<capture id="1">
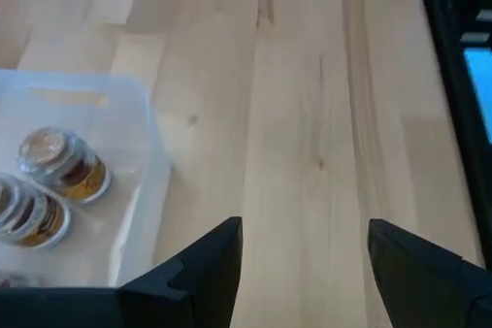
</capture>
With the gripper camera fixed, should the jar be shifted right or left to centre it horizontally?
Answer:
right
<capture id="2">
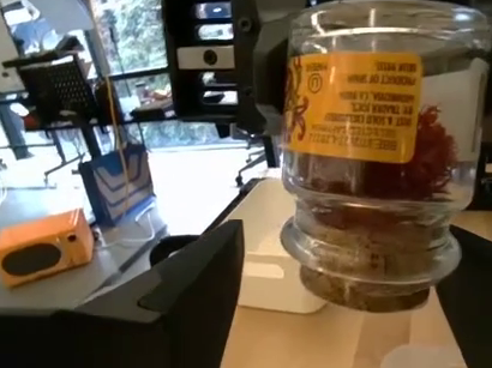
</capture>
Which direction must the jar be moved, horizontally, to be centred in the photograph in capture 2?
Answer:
left
